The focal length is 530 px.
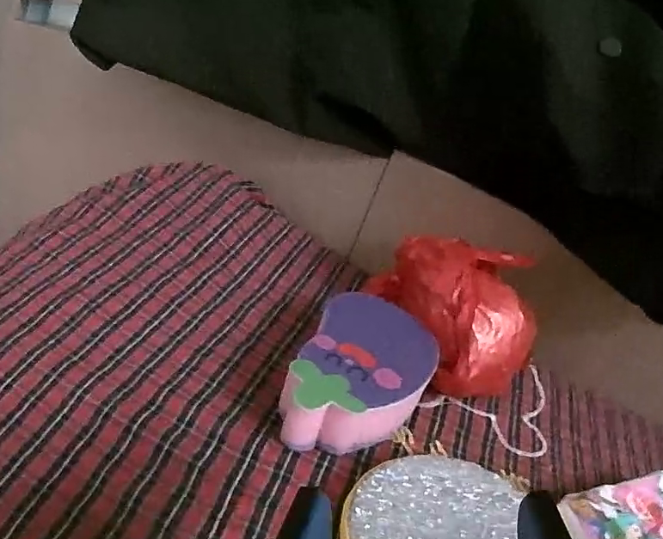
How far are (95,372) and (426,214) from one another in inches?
9.32

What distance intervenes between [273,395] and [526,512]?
17.3 cm

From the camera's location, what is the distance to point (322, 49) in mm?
321

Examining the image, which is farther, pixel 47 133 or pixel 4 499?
pixel 47 133

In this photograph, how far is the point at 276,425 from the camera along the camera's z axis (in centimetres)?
23.8

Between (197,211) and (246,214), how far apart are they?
3.5 cm

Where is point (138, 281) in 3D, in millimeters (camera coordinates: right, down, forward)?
(-111, 4, 290)

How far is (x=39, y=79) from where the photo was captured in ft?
1.487

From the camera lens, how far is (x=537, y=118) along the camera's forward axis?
28.1cm

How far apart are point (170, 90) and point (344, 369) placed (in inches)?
11.31

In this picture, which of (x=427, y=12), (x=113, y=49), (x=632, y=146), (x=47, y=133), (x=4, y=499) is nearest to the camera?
(x=4, y=499)

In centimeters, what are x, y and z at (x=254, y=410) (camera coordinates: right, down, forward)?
(-3.8, 6.5, 24.3)

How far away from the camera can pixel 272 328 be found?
30.1 centimetres

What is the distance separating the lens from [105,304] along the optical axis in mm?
268

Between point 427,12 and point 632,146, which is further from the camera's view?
point 427,12

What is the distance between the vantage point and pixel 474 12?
284 millimetres

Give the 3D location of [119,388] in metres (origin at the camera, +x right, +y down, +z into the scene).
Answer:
(-0.100, 0.051, 0.227)

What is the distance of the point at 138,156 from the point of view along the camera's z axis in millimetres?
436

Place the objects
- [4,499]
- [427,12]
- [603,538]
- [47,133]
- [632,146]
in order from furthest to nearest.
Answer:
1. [47,133]
2. [427,12]
3. [632,146]
4. [603,538]
5. [4,499]

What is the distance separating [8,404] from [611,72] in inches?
13.72

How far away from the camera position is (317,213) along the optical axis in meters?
0.394

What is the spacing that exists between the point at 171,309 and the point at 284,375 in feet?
0.242

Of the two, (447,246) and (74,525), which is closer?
(74,525)
